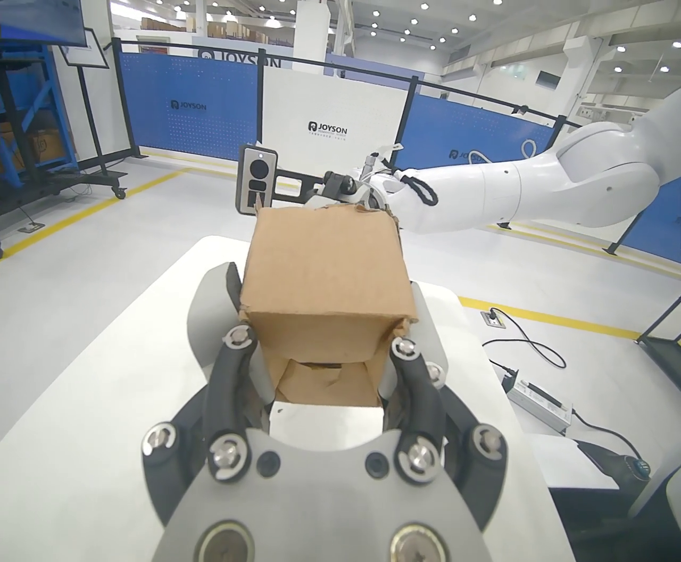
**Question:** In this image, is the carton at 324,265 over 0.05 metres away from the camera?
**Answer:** yes

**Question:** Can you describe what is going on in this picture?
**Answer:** A robot gripper holds a brown cardboard box over a white table, with a white robot arm and blue and white barrier panels in the bright industrial space behind it.

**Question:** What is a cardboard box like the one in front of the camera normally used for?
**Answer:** Packing and storing things

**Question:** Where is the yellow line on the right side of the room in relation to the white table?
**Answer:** The yellow line is on the floor, beyond the table.

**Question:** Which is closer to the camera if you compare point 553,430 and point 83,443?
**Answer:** point 83,443

